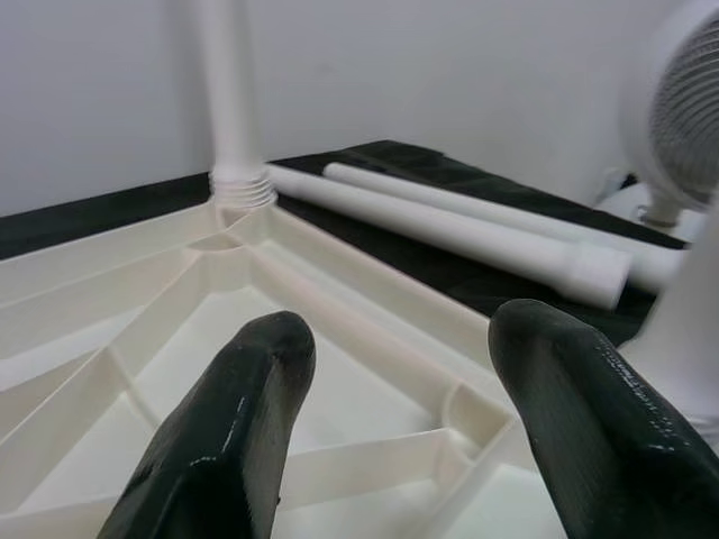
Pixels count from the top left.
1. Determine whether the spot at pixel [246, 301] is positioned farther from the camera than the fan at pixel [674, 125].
No
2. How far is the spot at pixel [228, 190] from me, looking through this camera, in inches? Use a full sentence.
The spot at pixel [228, 190] appears at a camera distance of 14.1 inches.
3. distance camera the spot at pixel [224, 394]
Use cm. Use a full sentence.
The range from the camera to the spot at pixel [224, 394] is 6.7 centimetres.
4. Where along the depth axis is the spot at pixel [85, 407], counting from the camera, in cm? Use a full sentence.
Along the camera's viewing axis, the spot at pixel [85, 407] is 22.3 centimetres out.
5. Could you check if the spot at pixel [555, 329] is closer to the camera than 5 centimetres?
No
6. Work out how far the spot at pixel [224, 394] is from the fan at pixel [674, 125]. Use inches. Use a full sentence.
The estimated distance from the fan at pixel [674, 125] to the spot at pixel [224, 394] is 26.4 inches.
